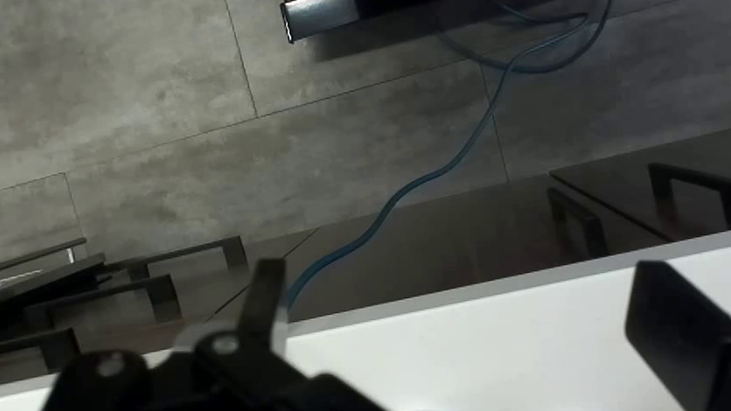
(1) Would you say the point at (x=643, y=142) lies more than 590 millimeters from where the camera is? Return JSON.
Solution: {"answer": true}
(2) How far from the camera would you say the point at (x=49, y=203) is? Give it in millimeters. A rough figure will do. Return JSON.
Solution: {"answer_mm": 1405}
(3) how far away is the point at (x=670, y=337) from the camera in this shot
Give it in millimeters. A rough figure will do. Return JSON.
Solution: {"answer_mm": 143}
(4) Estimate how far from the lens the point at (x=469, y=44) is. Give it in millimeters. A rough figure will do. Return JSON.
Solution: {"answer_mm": 1182}
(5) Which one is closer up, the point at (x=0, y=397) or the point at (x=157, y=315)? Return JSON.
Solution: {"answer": "point at (x=0, y=397)"}
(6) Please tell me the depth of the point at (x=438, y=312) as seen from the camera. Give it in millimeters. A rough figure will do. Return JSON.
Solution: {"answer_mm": 428}
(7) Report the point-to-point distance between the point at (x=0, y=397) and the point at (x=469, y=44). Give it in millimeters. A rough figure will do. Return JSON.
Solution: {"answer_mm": 951}
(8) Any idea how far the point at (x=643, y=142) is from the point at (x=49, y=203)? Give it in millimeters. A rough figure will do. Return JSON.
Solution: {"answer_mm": 1226}
